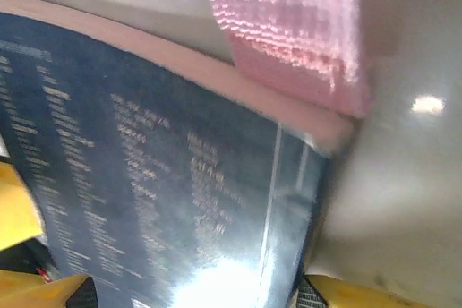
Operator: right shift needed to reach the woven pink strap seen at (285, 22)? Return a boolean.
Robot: True
